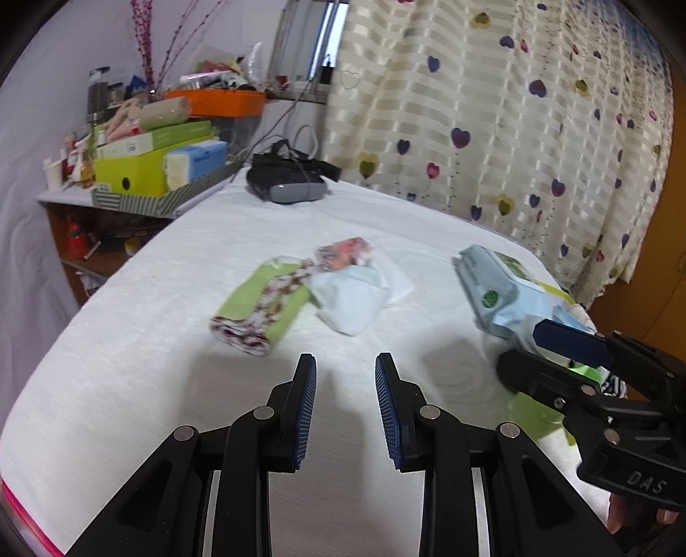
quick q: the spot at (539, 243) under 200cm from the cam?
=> Yes.
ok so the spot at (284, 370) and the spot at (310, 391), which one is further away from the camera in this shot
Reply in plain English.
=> The spot at (284, 370), I'd say.
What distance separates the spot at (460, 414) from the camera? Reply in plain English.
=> 18.9cm.
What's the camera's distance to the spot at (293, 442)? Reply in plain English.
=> 6.8cm or so.
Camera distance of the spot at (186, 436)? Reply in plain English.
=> Roughly 6.0cm from the viewpoint.
